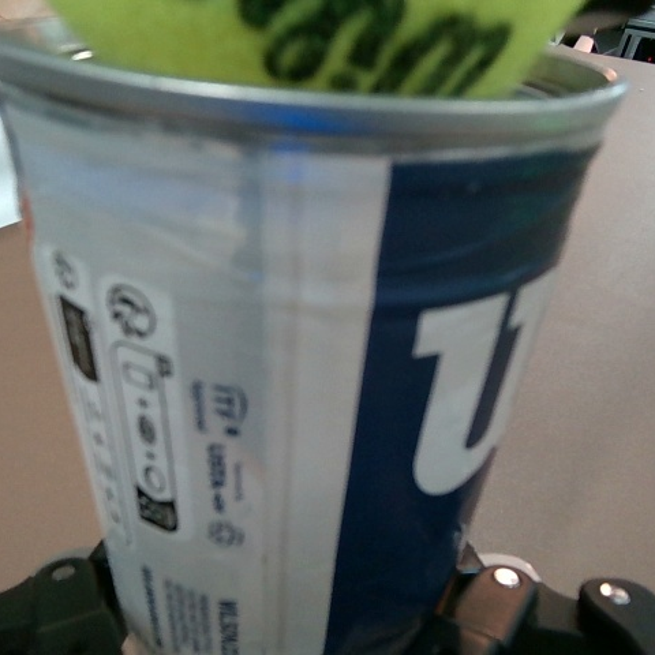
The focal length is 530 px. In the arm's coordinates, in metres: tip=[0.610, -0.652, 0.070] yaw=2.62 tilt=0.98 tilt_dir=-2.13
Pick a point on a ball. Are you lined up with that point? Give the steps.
Ball: pixel (319, 38)
Going straight down, the gripper lands at: (290, 630)
Error right in the image ≈ 0.003 m
Error up in the image ≈ -0.028 m, ignoring height (the point only appears above the landing spot because of the viewpoint)
Image right, in the arm's axes = (cos(yaw), sin(yaw)) = (cos(2.62), sin(2.62)) = (-0.867, 0.498)
Image up, in the arm's axes = (-sin(yaw), cos(yaw)) = (-0.498, -0.867)
Move = error right * image right + error up * image up = 0.003 * (-0.867, 0.498) + (-0.028) * (-0.498, -0.867) = (0.011, 0.026) m
Goal = tip + move = (0.610, -0.652) + (0.011, 0.026) = (0.621, -0.626) m
Length of the move = sqrt(0.011^2 + 0.026^2) = 0.028 m
Lined up (within 0.02 m)? 0.028 >= 0.02, so no
